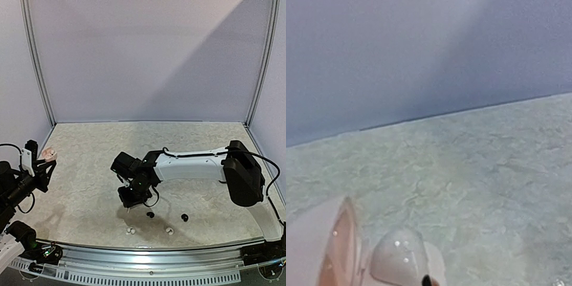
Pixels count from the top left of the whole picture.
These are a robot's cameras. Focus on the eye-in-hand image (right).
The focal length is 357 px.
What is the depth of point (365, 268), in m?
0.083
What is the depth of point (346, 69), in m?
0.604
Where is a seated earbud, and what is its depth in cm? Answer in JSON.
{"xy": [398, 260], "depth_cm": 8.0}
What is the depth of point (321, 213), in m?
0.077
